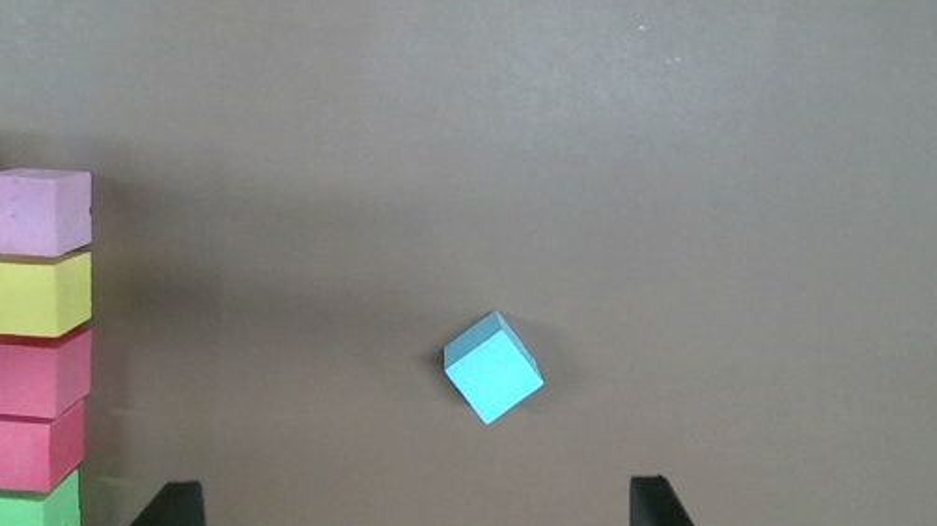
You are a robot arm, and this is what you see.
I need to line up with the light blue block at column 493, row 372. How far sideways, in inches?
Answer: 1.4 in to the right
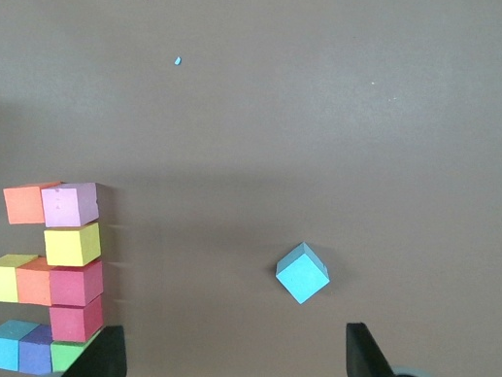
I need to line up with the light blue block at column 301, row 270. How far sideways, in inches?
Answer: 2.9 in to the right
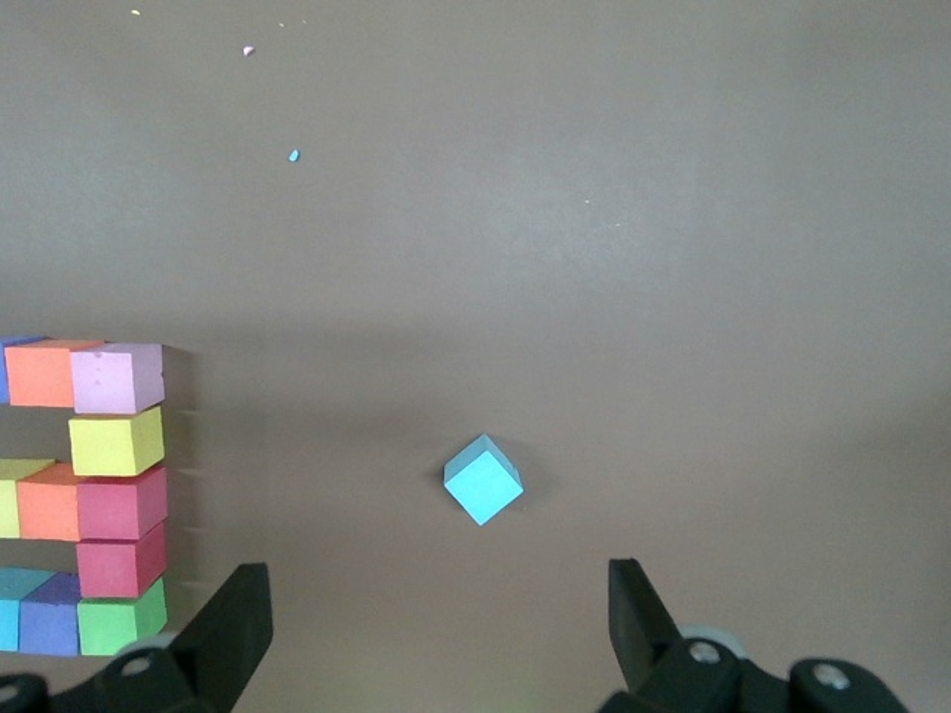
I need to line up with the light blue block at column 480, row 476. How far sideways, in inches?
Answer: 0.7 in to the right
